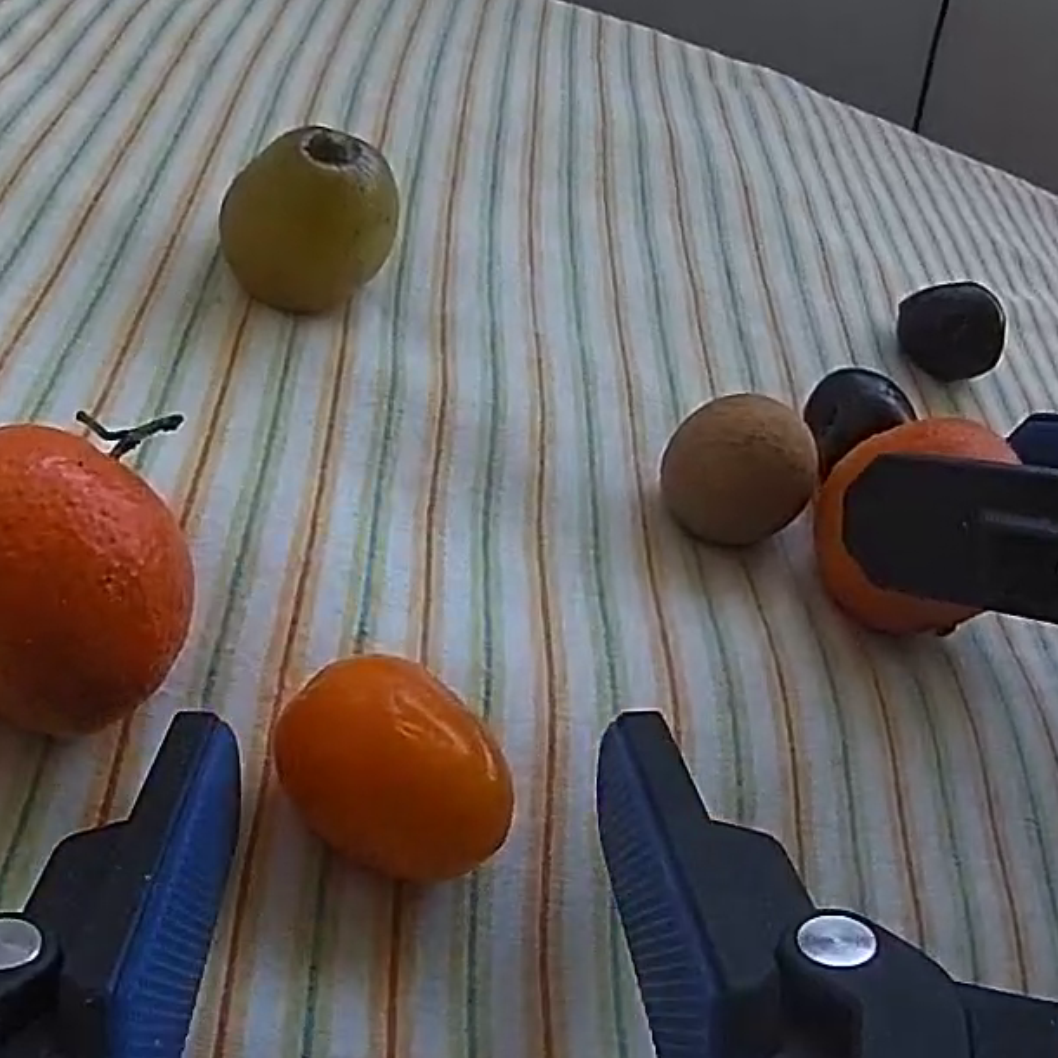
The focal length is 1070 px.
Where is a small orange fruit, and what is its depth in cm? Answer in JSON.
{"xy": [394, 767], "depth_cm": 11.3}
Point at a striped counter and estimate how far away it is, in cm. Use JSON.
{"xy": [616, 148], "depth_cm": 26.6}
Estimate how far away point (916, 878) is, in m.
0.136
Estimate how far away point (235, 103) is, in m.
0.239
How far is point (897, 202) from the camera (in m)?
0.292
